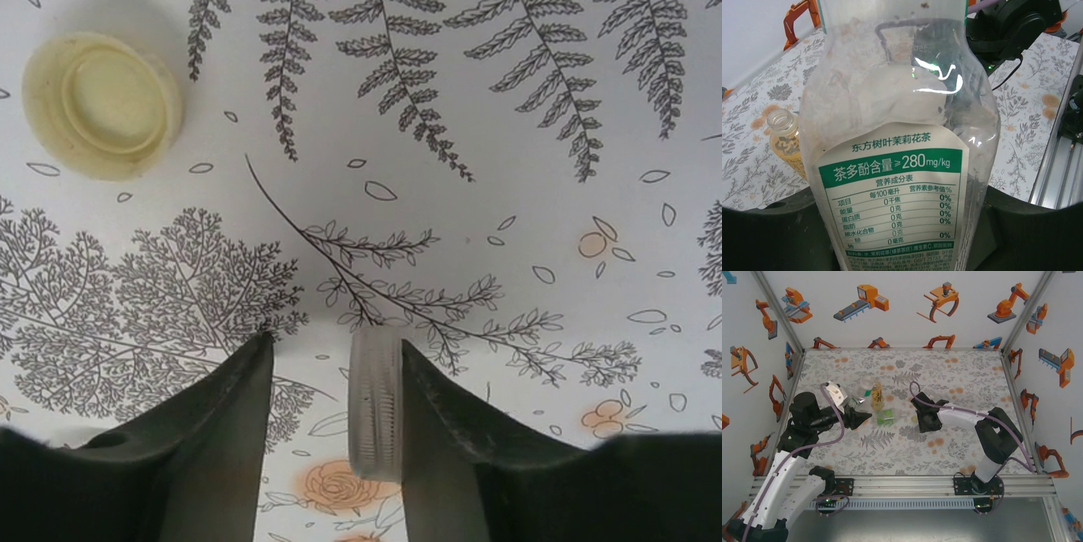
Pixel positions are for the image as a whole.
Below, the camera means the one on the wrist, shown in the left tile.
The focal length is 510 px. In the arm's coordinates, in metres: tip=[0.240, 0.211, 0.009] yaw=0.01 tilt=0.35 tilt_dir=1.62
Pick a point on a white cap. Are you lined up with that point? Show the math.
White cap: pixel (375, 407)
Where the gripper would land: (329, 343)
Gap right in the picture ~ 0.012 m
Gap up in the picture ~ -0.001 m
Picture right, in the arm's axes = (cos(yaw), sin(yaw)) = (cos(0.01), sin(0.01)) = (1.000, 0.010)
Picture up, in the arm's axes = (-sin(yaw), cos(yaw)) = (-0.010, 1.000)
Move = gap right * picture right + gap up * picture up = 0.012 * (1.000, 0.010) + (-0.001) * (-0.010, 1.000) = (0.012, -0.001) m
Goal = tip + move = (0.240, 0.211) + (0.012, -0.001) = (0.252, 0.210) m
Length of the move = sqrt(0.012**2 + (-0.001)**2) = 0.012 m
Lined up (within 0.02 m)? 0.012 < 0.02, so yes
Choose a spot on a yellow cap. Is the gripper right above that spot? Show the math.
Yellow cap: pixel (105, 105)
Where the gripper would land: (329, 343)
Gap right in the picture ~ -0.050 m
Gap up in the picture ~ 0.068 m
Picture right, in the arm's axes = (cos(yaw), sin(yaw)) = (cos(0.01), sin(0.01)) = (1.000, 0.010)
Picture up, in the arm's axes = (-sin(yaw), cos(yaw)) = (-0.010, 1.000)
Move = gap right * picture right + gap up * picture up = -0.050 * (1.000, 0.010) + 0.068 * (-0.010, 1.000) = (-0.051, 0.068) m
Goal = tip + move = (0.240, 0.211) + (-0.051, 0.068) = (0.189, 0.279) m
Length of the move = sqrt((-0.051)**2 + 0.068**2) = 0.085 m
Lined up (within 0.02 m)? 0.085 >= 0.02, so no
